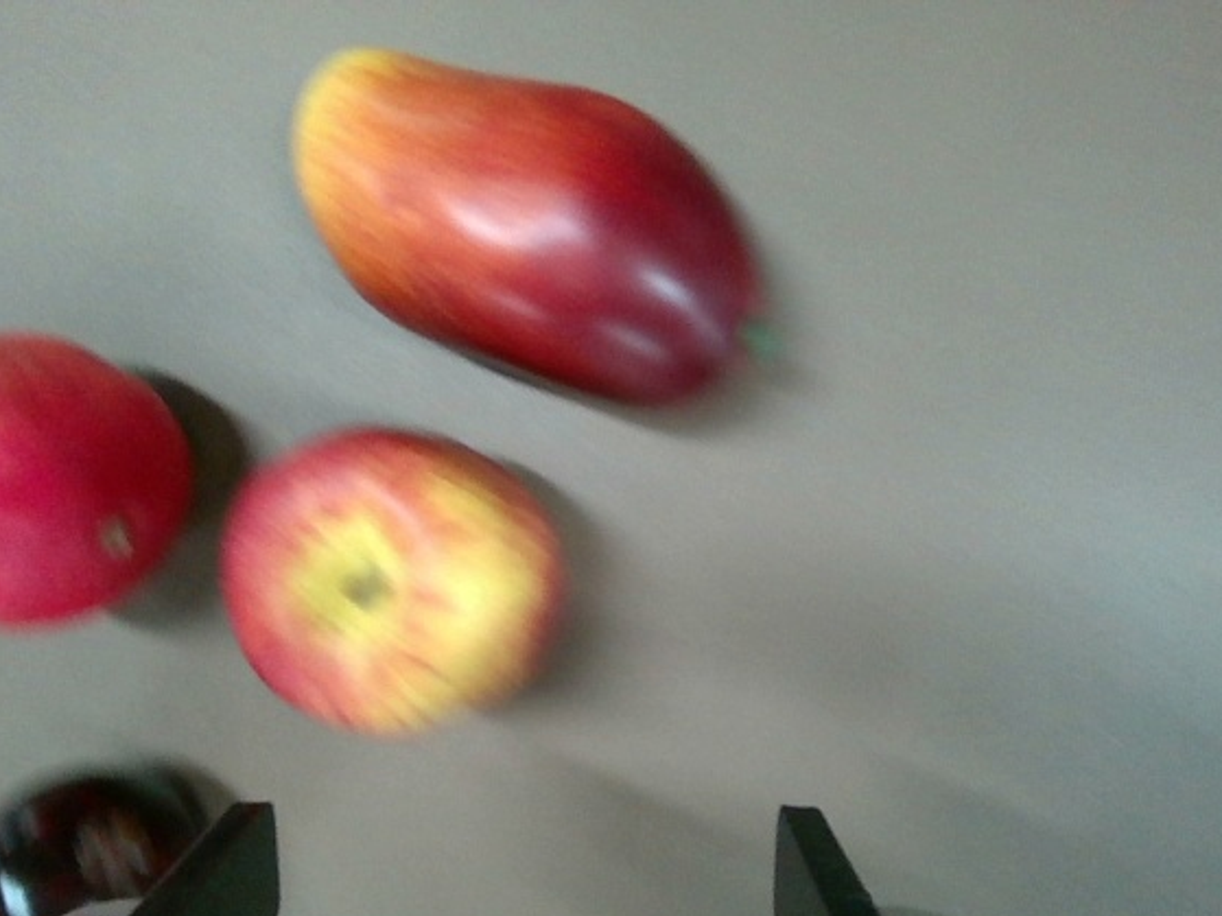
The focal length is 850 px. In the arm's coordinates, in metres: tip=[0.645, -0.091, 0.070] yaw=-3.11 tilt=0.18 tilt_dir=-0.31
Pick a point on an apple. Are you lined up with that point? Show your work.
Apple: at (394, 562)
Going straight down, the gripper lands at: (588, 747)
Gap right in the image ≈ -0.029 m
Gap up in the image ≈ 0.056 m
Image right, in the arm's axes = (cos(yaw), sin(yaw)) = (cos(-3.11), sin(-3.11)) = (-1.000, -0.032)
Image up, in the arm's axes = (-sin(yaw), cos(yaw)) = (0.032, -1.000)
Move = gap right × image right + gap up × image up = -0.029 × (-1.000, -0.032) + 0.056 × (0.032, -1.000) = (0.031, -0.055) m
Target = tip + move = (0.645, -0.091) + (0.031, -0.055) = (0.676, -0.146) m
Distance to move = √(0.031² + (-0.055)²) = 0.063 m
Lined up (within 0.02 m)? 0.063 ≥ 0.02, so no
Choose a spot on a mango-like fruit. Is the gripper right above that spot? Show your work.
Mango-like fruit: at (521, 219)
Going straight down, the gripper lands at: (588, 747)
Gap right in the image ≈ -0.002 m
Gap up in the image ≈ 0.126 m
Image right, in the arm's axes = (cos(yaw), sin(yaw)) = (cos(-3.11), sin(-3.11)) = (-1.000, -0.032)
Image up, in the arm's axes = (-sin(yaw), cos(yaw)) = (0.032, -1.000)
Move = gap right × image right + gap up × image up = -0.002 × (-1.000, -0.032) + 0.126 × (0.032, -1.000) = (0.006, -0.126) m
Target = tip + move = (0.645, -0.091) + (0.006, -0.126) = (0.651, -0.217) m
Distance to move = √(0.006² + (-0.126)²) = 0.126 m
Lined up (within 0.02 m)? 0.126 ≥ 0.02, so no
